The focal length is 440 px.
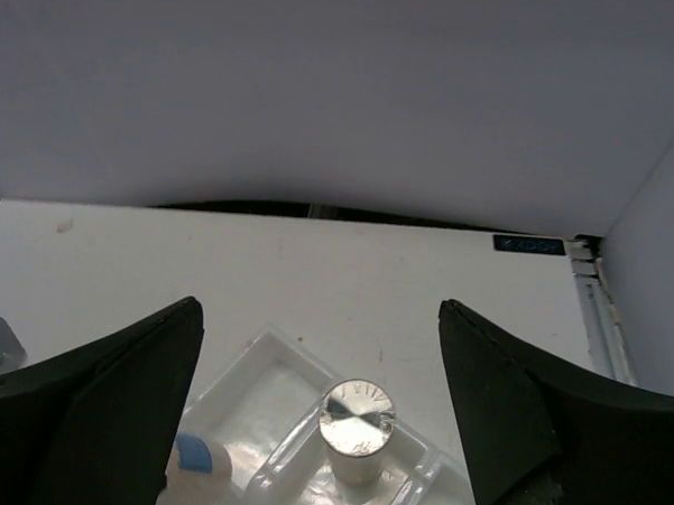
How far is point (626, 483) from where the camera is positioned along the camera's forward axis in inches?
2.20

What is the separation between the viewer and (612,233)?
664mm

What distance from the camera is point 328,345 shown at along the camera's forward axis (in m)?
0.597

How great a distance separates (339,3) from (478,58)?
0.168 metres

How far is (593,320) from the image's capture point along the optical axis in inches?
24.53

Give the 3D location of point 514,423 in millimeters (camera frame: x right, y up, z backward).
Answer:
(35, -34, -85)

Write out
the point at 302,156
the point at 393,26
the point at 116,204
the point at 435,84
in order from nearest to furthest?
the point at 393,26 < the point at 435,84 < the point at 302,156 < the point at 116,204

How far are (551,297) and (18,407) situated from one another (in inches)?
26.25

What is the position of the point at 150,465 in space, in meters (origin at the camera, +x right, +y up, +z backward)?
(-0.047, -0.054, -0.109)

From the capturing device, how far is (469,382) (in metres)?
0.115

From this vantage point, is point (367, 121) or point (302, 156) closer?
point (367, 121)

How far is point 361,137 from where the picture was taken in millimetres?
622

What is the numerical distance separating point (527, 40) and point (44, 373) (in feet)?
1.764

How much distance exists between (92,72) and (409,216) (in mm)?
509

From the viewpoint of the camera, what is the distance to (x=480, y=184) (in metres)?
0.650

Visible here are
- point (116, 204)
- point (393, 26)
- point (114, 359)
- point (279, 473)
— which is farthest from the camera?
point (116, 204)

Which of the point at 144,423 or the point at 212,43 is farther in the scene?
the point at 212,43

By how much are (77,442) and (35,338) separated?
0.672 meters

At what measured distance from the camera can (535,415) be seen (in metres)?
0.076

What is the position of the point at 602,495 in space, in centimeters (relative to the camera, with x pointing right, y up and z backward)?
(3.8, -3.4, -6.1)

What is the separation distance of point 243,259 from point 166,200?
0.215 metres

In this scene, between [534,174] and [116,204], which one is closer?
[534,174]

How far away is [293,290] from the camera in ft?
2.143
